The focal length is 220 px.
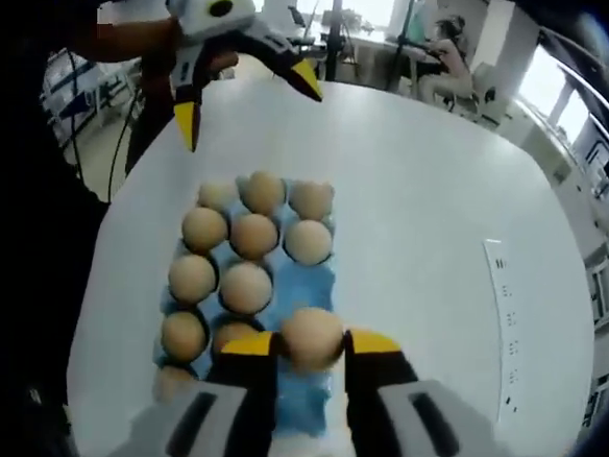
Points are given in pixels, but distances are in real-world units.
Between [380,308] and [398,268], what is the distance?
0.05 m

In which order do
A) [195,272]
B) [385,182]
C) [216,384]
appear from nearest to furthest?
1. [216,384]
2. [195,272]
3. [385,182]

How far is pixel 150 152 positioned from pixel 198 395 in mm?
403

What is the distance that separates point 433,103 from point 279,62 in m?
2.03

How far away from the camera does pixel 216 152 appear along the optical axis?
301 mm

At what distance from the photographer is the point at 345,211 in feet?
0.82

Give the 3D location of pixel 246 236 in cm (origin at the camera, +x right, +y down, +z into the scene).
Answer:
(-4.7, 0.6, 17.3)

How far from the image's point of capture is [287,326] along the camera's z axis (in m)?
0.11

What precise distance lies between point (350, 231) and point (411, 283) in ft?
0.29

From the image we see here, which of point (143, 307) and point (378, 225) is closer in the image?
point (143, 307)

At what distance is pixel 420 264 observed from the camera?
21.8 cm

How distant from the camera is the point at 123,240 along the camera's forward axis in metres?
0.21

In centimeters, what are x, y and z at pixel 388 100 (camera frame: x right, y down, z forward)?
(20.6, -31.7, 44.9)

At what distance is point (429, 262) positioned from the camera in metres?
0.22

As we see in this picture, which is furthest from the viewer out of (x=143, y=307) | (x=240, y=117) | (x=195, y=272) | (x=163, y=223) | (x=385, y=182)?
(x=240, y=117)

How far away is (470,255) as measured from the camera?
226 millimetres

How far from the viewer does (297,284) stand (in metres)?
0.18

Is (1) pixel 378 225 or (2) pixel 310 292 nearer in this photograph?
(2) pixel 310 292

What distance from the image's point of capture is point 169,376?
11.2 centimetres

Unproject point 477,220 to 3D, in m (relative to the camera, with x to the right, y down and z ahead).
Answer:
(0.263, -0.012, 0.259)

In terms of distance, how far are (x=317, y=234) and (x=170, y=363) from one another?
0.539 ft

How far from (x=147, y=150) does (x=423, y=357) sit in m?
0.51

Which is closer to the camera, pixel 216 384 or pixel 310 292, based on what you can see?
pixel 216 384
